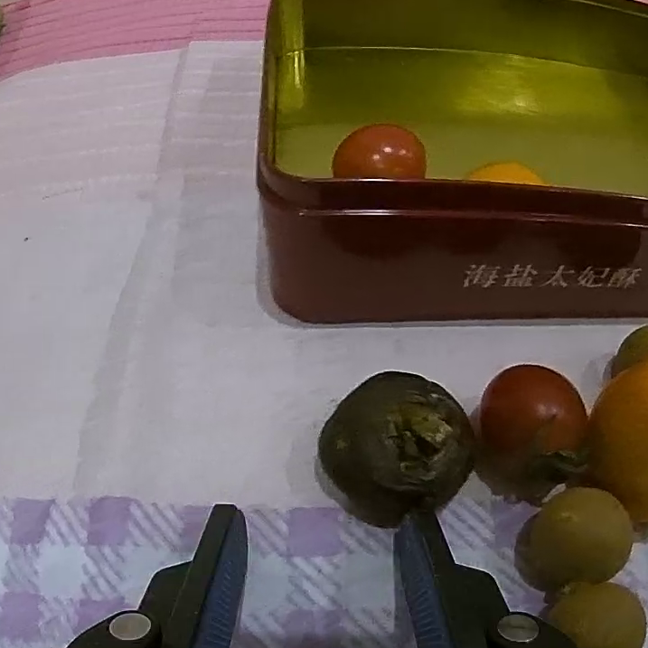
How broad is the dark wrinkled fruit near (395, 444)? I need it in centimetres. 3.4
